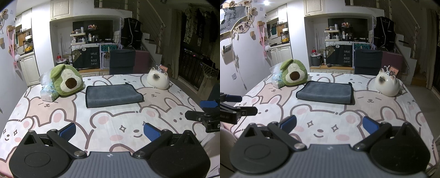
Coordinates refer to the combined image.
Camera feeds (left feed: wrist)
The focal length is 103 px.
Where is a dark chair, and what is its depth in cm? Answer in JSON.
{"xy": [121, 62], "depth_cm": 134.7}
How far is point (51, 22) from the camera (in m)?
1.343
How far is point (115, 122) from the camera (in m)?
0.417
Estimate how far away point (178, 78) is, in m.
2.575
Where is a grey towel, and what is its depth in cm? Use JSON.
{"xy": [112, 95], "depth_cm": 54.9}
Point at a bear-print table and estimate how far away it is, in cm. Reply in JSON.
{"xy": [110, 123], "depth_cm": 41.5}
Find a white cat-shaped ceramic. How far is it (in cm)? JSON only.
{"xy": [158, 80], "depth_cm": 62.1}
